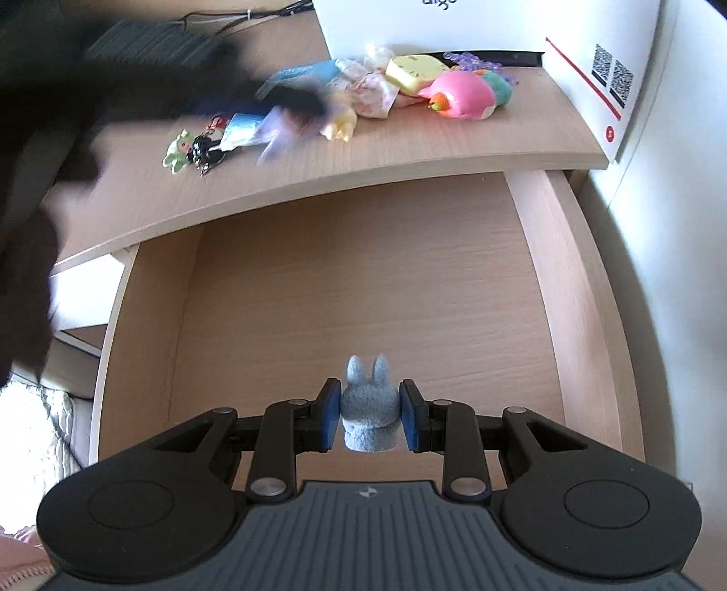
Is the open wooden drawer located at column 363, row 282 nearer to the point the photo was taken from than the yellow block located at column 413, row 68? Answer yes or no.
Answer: no
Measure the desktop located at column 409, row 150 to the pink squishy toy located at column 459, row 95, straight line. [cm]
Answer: approx. 5.7 centimetres
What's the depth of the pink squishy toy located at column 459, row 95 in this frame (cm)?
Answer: approx. 19.9 centimetres
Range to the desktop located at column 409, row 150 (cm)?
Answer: approx. 22.7 centimetres
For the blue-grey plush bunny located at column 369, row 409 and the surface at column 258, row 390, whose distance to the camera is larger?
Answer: the surface at column 258, row 390
